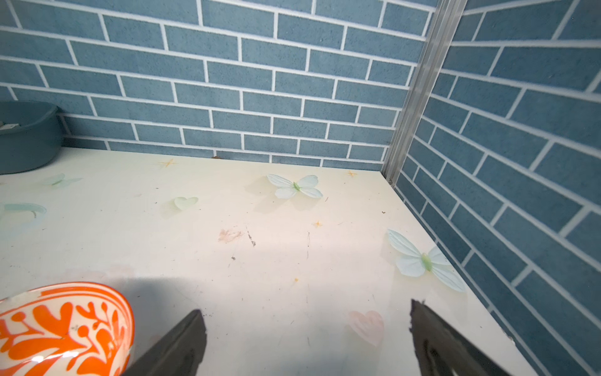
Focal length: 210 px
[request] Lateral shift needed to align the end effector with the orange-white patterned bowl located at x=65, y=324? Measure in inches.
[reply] left by 7.0 in
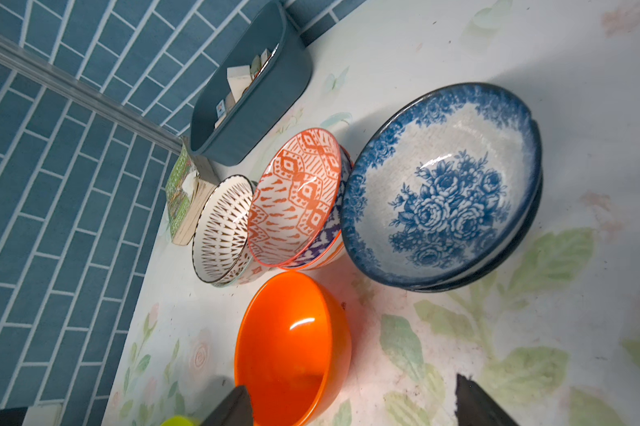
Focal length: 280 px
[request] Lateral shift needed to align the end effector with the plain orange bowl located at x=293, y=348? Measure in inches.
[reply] left by 2.1 in
